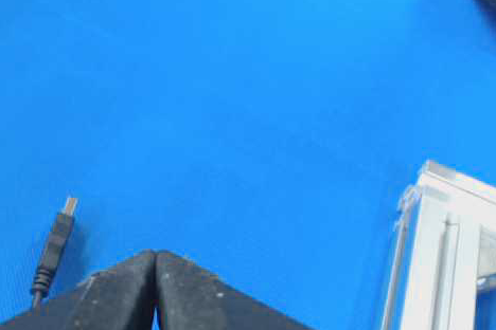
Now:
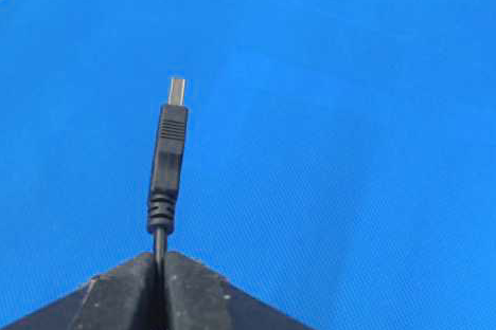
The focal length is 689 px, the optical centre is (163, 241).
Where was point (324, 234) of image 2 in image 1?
[204, 265]
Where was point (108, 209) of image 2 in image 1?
[19, 216]
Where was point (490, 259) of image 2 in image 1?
[338, 307]
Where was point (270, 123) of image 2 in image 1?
[172, 175]
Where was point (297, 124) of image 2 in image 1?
[194, 179]
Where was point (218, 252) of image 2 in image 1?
[110, 264]
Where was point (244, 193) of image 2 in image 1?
[140, 223]
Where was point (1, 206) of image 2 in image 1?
out of view
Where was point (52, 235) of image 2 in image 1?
out of view
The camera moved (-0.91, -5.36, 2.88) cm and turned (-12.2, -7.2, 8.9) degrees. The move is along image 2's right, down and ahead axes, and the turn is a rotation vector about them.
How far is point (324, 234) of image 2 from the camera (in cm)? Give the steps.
Same point in image 1: (204, 265)
Lens distortion: small
Without the rotation = (204, 265) rotated by (12.2, 7.2, -8.9) degrees = (285, 103)
Parallax in y = 103 − 234 = -131 px
Pixels from centre = 103 − 241 = -138 px
Depth = (focal length × move down − pixels from centre × move ahead) / parallax = (689 × (-5.36) − (-138) × 2.88) / (-131) = (-3693.04 − (-397.44)) / (-131) = -3295.6 / (-131) = 25.2 cm
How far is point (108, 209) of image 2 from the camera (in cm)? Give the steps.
Same point in image 1: (19, 216)
Lens distortion: small
Without the rotation = (19, 216) rotated by (12.2, 7.2, -8.9) degrees = (91, 84)
Parallax in y = 84 − 209 = -125 px
Pixels from centre = 84 − 241 = -157 px
Depth = (focal length × move down − pixels from centre × move ahead) / parallax = (689 × (-5.36) − (-157) × 2.88) / (-125) = (-3693.04 − (-452.16)) / (-125) = -3240.88 / (-125) = 25.9 cm
